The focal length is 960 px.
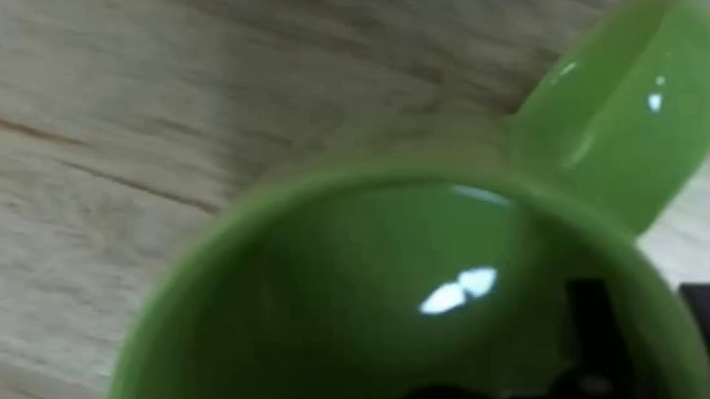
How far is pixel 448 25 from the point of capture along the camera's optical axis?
21.2 cm

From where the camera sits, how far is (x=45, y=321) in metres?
0.23

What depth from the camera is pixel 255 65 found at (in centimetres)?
21.8

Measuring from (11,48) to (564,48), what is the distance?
12.1cm

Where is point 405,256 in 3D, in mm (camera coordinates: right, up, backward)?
(12, -13, -215)

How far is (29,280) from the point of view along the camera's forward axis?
23.3cm

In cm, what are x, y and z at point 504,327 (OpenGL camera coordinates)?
(3.4, -3.0, -21.7)

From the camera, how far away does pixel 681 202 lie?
216 mm

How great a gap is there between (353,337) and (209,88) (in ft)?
0.21

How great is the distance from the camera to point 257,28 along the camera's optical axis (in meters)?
0.22

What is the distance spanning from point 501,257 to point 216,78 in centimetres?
7.5

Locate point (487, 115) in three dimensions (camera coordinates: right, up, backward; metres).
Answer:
(0.029, 0.018, -0.208)

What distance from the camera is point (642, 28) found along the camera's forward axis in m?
0.15

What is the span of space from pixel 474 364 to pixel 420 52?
7.3cm

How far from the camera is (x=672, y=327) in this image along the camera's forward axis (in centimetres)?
12.9

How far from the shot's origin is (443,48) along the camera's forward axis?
0.699 ft

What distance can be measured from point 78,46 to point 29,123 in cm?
2.1

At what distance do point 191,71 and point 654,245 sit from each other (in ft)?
0.37
